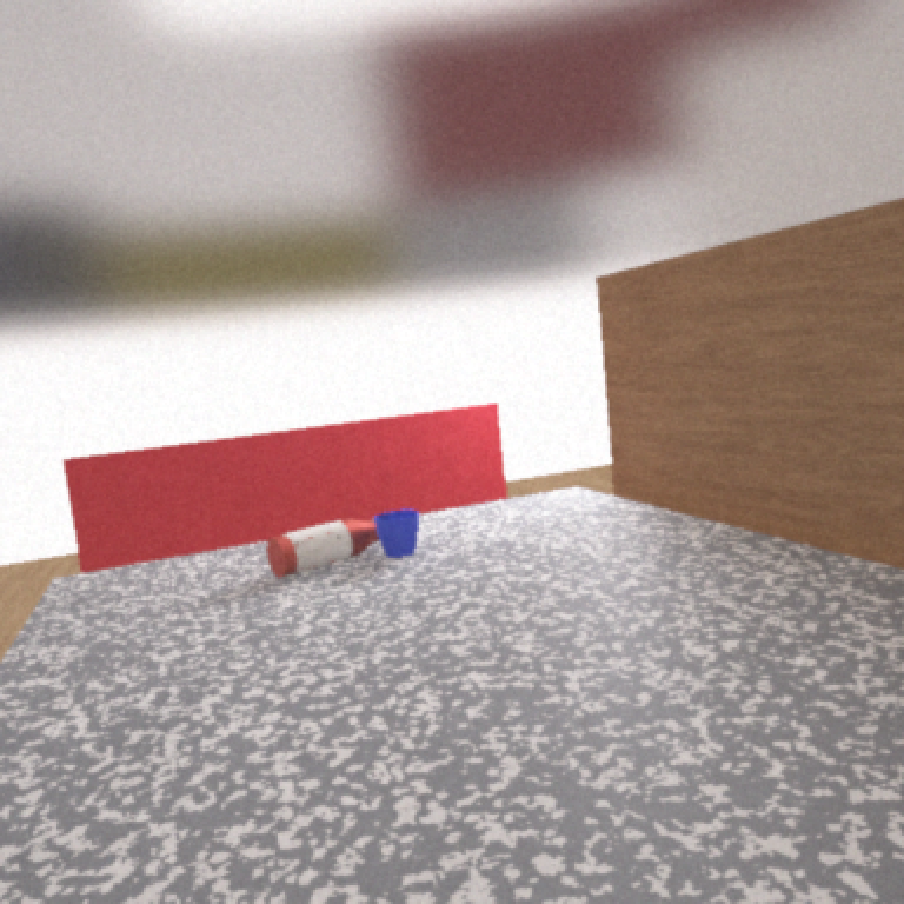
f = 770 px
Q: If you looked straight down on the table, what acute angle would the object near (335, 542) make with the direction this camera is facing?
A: 51 degrees
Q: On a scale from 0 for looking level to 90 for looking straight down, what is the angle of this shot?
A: 7 degrees
